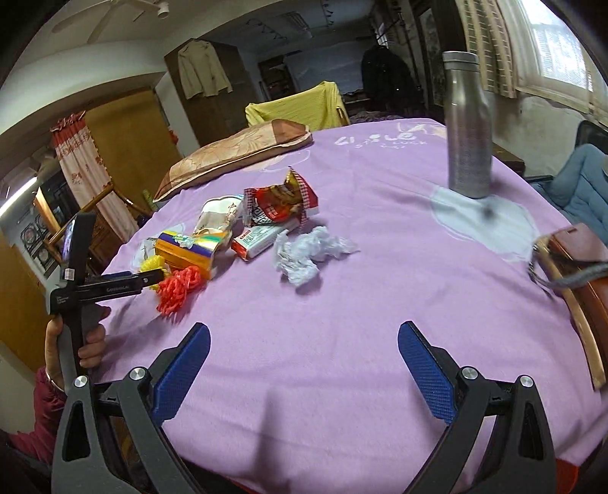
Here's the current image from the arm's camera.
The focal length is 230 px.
What's the 3D distance point <380, 271> to point <353, 95> (mm)? A rough figure will do. Just the number.
4804
depth of point <306, 159>
(Unit: mm) A rough figure will do. Just the number.
570
I need to know: is point <438, 239> over 500 mm from the camera? (yes/no)
No
